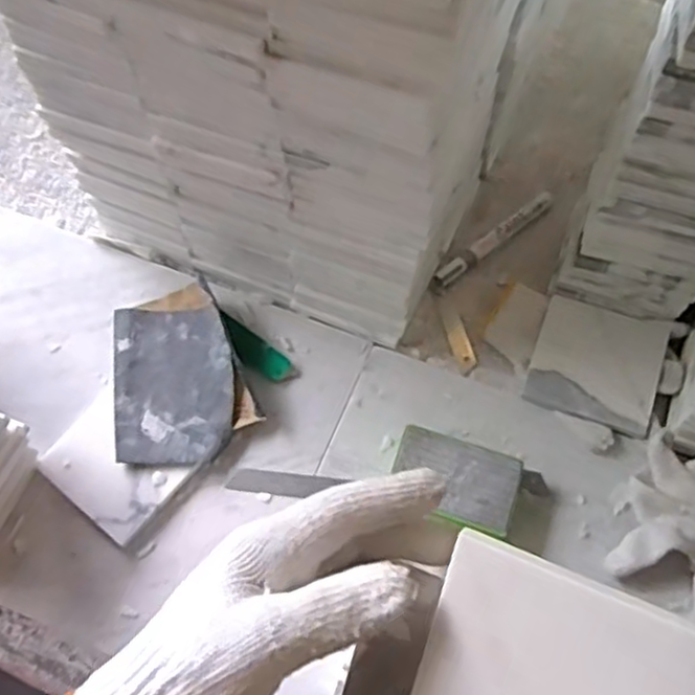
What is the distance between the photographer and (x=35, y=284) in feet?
2.21

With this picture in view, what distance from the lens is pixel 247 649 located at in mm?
275

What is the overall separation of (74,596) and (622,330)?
1.623 ft

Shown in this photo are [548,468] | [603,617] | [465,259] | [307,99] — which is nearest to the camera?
[603,617]

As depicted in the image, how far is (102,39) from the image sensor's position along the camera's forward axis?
0.47 metres

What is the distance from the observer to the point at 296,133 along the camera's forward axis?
1.551ft

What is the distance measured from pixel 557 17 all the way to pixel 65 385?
2.122 ft

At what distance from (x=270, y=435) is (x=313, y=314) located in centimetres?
11.7

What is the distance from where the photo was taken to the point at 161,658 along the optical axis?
0.944ft

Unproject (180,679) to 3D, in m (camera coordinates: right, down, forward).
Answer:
(-0.063, 0.125, 0.279)

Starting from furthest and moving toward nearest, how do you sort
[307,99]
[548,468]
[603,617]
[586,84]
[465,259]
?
[586,84], [465,259], [548,468], [307,99], [603,617]

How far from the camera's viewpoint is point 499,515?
0.54 m

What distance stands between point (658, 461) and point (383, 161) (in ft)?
1.04

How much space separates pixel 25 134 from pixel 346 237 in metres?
0.43

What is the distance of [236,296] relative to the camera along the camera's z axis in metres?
0.67

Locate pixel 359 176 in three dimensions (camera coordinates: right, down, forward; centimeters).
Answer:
(0.8, -11.2, 48.2)

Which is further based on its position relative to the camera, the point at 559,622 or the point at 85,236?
the point at 85,236

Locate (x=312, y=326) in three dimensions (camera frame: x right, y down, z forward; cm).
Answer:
(-3.1, -1.9, 65.6)

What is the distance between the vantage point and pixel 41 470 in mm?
586

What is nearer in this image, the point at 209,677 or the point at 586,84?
the point at 209,677

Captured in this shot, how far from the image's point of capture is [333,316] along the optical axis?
0.65 m

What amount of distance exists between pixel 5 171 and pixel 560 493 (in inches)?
24.11

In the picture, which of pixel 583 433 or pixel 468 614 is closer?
pixel 468 614
